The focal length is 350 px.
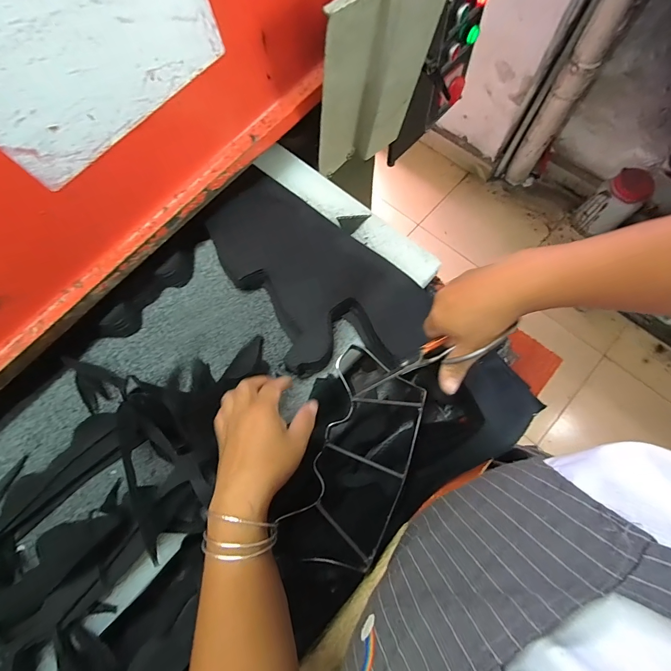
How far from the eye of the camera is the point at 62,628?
15.14 inches

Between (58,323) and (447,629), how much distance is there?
512mm

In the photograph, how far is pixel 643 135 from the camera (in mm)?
1376

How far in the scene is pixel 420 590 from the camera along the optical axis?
0.227 meters

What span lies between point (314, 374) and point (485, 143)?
1674 mm

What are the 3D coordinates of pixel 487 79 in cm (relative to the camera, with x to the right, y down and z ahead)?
(61.7, -103.8, 141.7)

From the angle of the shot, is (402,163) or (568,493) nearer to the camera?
(568,493)

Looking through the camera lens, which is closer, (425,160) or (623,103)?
(623,103)

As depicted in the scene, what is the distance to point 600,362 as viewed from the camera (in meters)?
1.488

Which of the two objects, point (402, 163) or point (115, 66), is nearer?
point (115, 66)

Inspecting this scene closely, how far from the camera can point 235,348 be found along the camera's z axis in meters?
0.502

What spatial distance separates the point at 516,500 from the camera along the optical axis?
0.233 metres

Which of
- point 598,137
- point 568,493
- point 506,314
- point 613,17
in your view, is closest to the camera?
point 568,493

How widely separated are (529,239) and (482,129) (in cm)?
55.4

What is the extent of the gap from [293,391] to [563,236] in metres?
1.784

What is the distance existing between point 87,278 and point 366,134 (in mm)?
496

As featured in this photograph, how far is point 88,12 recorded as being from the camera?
295mm

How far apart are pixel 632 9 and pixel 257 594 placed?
5.667ft

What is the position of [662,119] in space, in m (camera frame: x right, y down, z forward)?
(1.207, -0.799, 1.288)

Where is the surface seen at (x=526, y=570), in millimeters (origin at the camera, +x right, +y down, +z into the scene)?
(108, 132, 197)

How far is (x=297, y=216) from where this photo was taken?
20.23 inches

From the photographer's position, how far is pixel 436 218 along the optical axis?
1721mm

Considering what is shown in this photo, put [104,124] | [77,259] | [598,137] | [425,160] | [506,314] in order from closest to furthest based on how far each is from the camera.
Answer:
[506,314], [104,124], [77,259], [598,137], [425,160]
